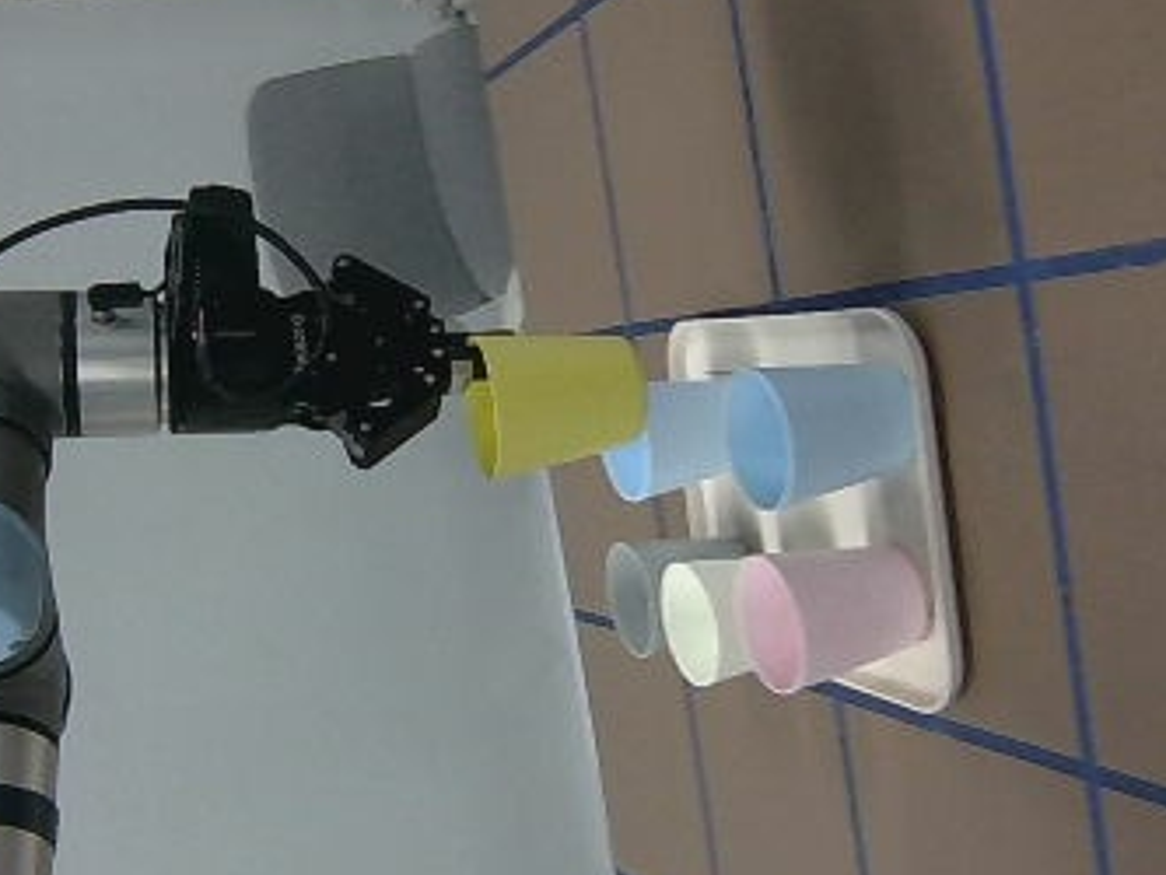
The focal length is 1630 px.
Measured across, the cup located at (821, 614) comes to 64mm.
